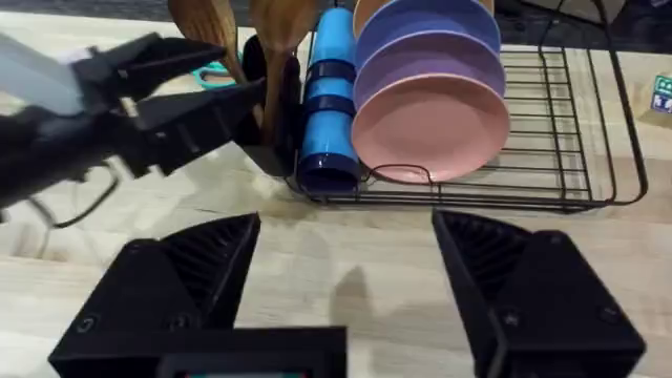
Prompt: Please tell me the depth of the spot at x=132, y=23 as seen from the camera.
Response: Roughly 65 centimeters.

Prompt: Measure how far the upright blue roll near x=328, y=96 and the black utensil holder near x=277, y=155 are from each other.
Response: Roughly 10 centimeters.

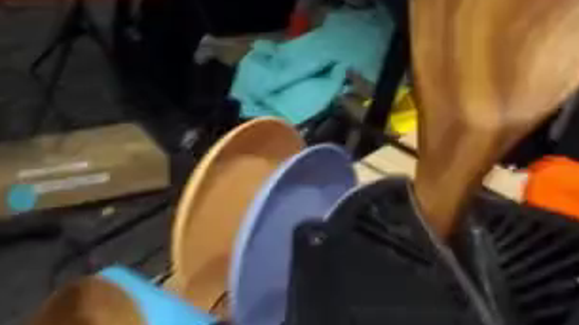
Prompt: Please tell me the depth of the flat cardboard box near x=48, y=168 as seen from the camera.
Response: Roughly 194 centimeters.

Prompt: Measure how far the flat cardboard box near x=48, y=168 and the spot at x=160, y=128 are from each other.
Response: Roughly 58 centimeters.

